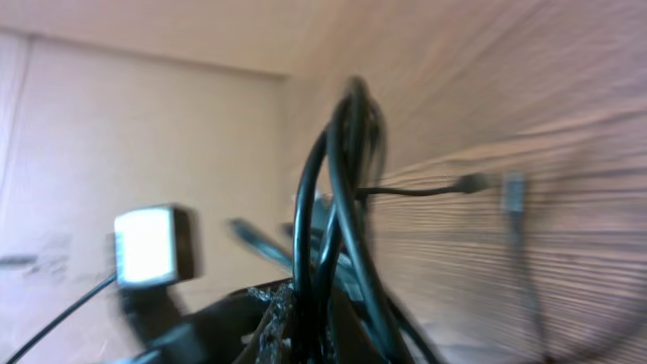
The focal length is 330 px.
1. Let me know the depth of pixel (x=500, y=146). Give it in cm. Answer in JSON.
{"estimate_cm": 25.7}
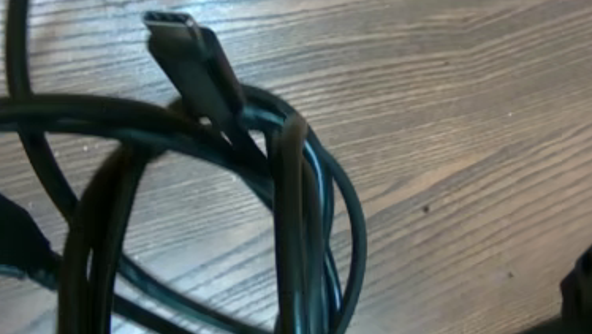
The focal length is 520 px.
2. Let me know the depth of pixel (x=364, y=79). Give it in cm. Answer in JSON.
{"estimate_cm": 31.0}
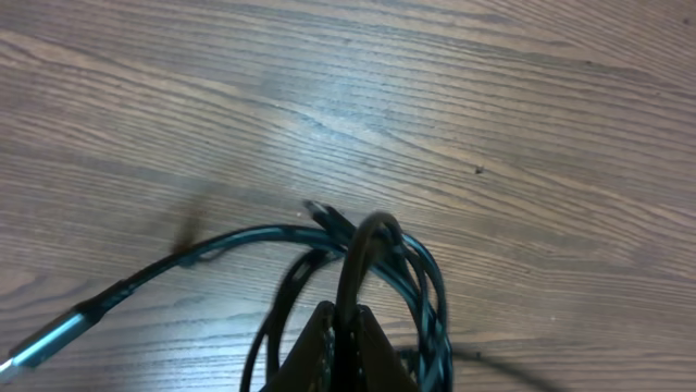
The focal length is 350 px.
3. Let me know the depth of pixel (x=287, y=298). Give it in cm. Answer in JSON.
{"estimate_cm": 29.7}
